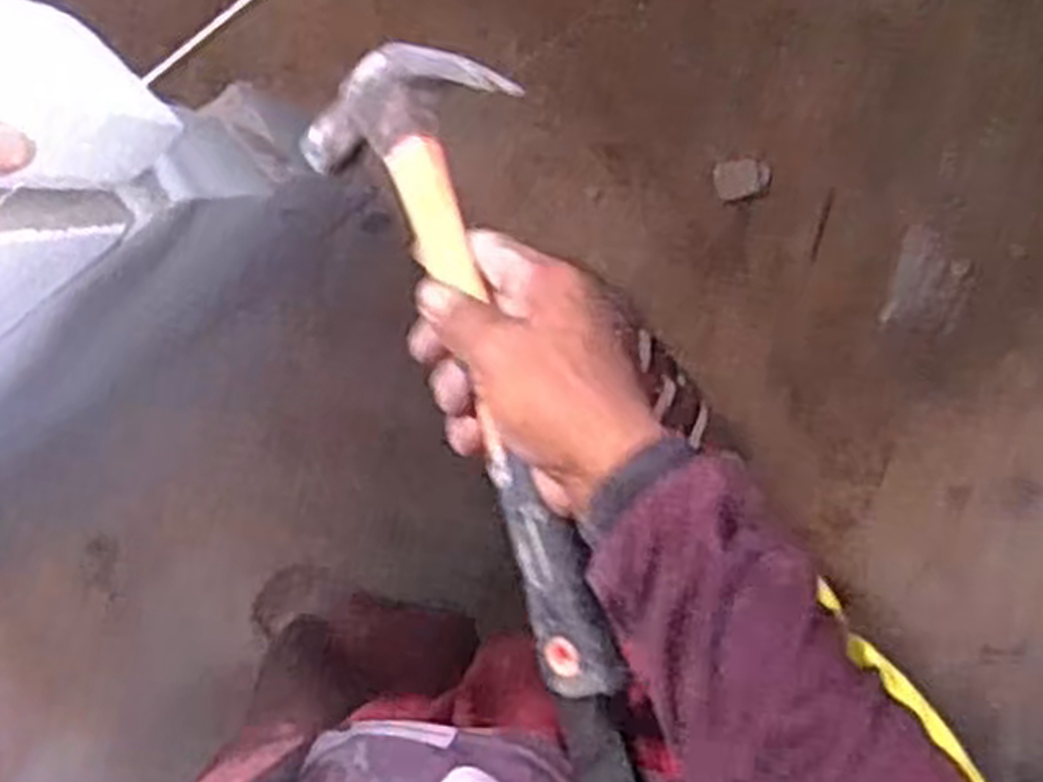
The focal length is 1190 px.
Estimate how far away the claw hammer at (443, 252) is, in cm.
50.3
